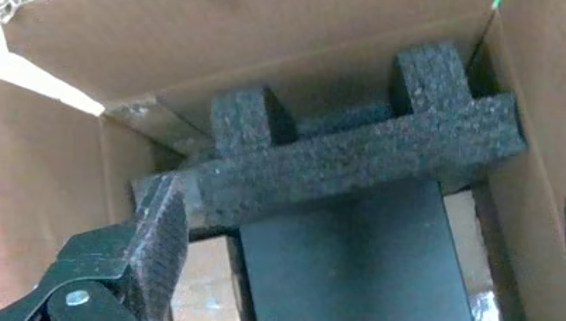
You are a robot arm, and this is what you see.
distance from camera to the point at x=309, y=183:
287mm
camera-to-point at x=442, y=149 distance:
279mm
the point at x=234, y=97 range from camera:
310mm
